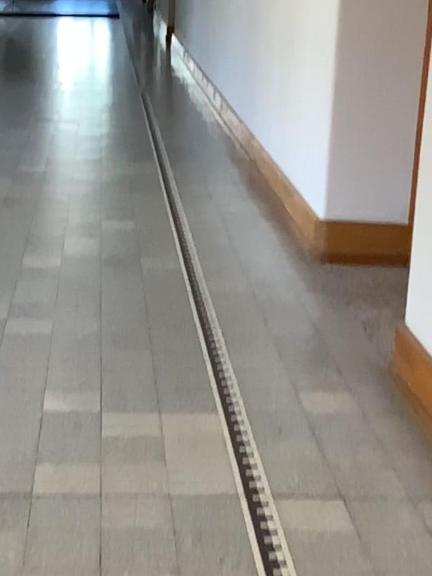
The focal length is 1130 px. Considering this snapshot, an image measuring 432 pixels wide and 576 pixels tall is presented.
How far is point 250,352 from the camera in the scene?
439 cm

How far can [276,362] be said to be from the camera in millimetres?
4305

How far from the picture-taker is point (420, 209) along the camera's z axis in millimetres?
3963

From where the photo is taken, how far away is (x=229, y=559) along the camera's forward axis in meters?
2.96

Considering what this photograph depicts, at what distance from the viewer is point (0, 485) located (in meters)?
3.28

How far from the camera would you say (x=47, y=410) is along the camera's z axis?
3804 millimetres
